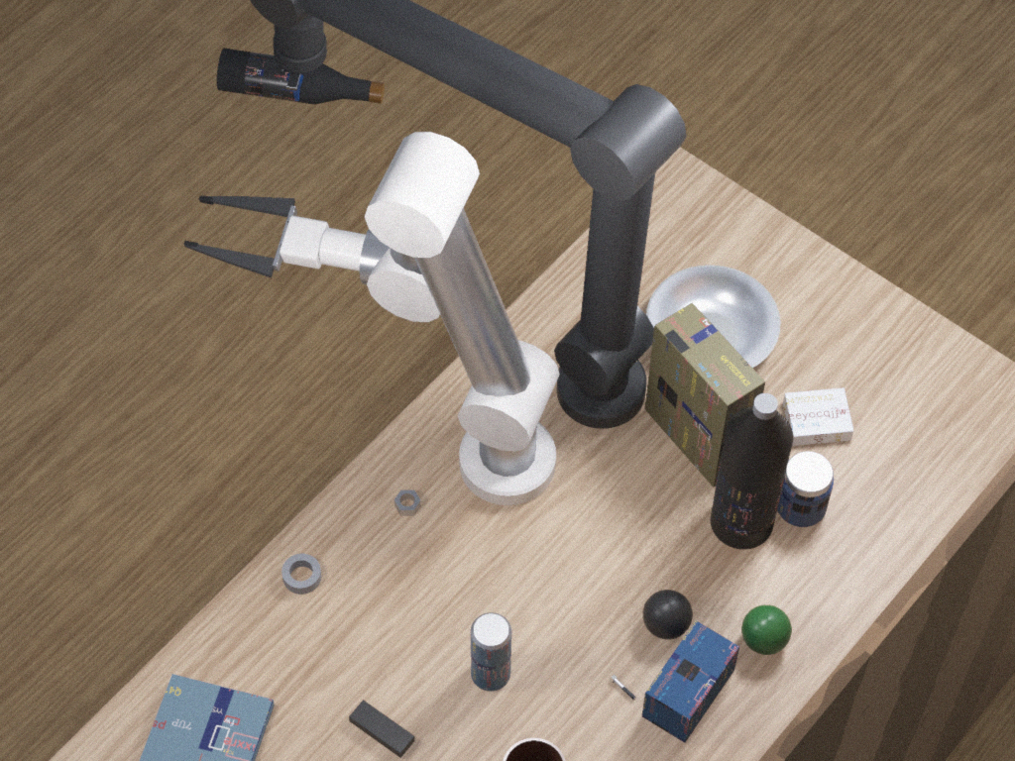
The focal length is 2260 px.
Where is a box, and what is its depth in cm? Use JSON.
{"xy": [690, 681], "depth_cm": 291.6}
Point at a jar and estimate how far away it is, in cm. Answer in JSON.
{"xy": [806, 489], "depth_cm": 304.3}
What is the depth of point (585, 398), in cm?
319.2
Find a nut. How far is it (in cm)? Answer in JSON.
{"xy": [407, 509], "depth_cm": 311.4}
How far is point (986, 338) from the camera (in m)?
4.116
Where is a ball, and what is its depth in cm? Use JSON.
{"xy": [667, 614], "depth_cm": 298.1}
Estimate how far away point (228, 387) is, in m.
4.042
